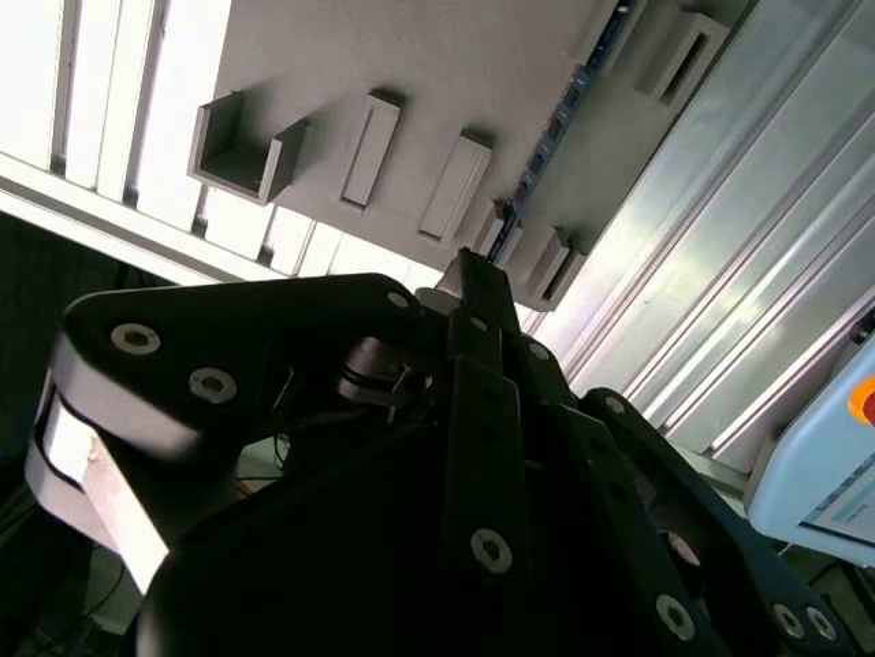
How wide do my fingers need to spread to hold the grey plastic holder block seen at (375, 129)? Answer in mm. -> 16 mm
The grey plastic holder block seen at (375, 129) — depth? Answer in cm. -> 25.6 cm
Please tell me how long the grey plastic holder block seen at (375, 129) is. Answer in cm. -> 5.4 cm
